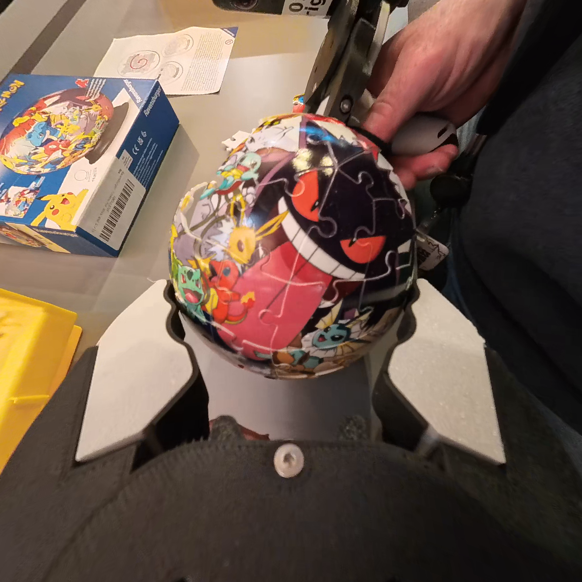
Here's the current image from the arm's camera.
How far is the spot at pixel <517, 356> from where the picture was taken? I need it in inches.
Around 6.7 in.

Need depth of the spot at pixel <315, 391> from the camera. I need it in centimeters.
Around 18.4 cm.

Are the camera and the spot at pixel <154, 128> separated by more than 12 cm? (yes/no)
Yes.

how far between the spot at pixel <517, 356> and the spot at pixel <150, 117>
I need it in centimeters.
Around 39.5 cm.

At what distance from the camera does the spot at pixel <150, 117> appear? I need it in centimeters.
Around 26.0 cm.

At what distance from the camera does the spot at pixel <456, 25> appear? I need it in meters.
Around 0.133 m.

